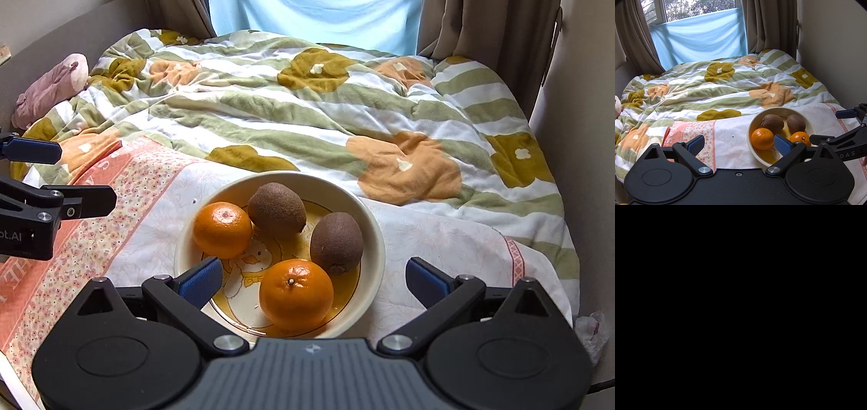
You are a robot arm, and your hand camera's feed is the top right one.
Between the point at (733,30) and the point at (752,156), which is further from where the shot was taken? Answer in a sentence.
It's the point at (733,30).
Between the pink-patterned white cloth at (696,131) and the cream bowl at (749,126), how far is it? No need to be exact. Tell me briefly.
Around 173 mm, point to point.
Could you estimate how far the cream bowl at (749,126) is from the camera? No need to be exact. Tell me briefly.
About 321 mm from the camera.
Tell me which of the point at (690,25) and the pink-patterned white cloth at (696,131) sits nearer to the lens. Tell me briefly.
Going with the pink-patterned white cloth at (696,131).
